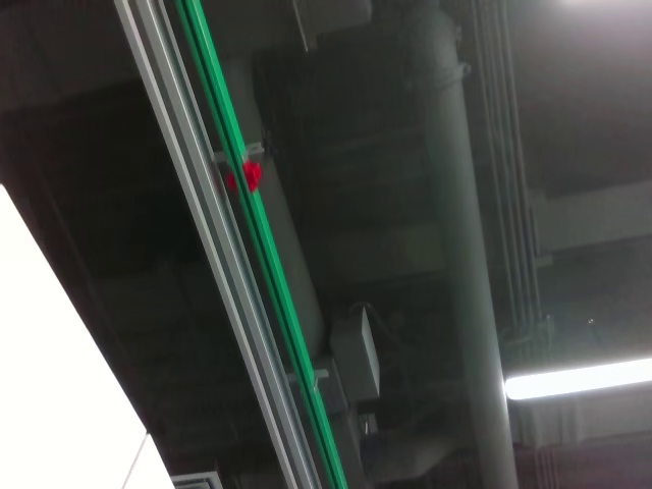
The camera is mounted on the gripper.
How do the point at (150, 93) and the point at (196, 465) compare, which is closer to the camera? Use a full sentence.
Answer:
Between the point at (150, 93) and the point at (196, 465), the one more in the foreground is the point at (150, 93).
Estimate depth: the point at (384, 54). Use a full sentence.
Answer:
The distance from the camera to the point at (384, 54) is 2.1 m.
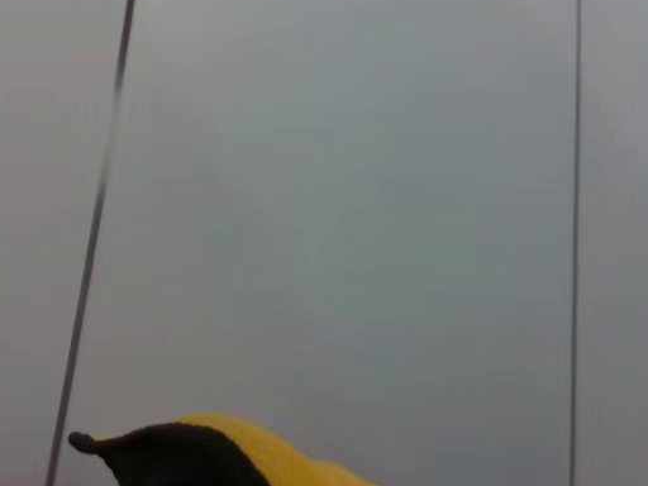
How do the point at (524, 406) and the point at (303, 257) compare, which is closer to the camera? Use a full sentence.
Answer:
Between the point at (524, 406) and the point at (303, 257), the one more in the foreground is the point at (303, 257).
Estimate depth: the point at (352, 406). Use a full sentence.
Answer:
The distance from the camera to the point at (352, 406) is 0.5 m.
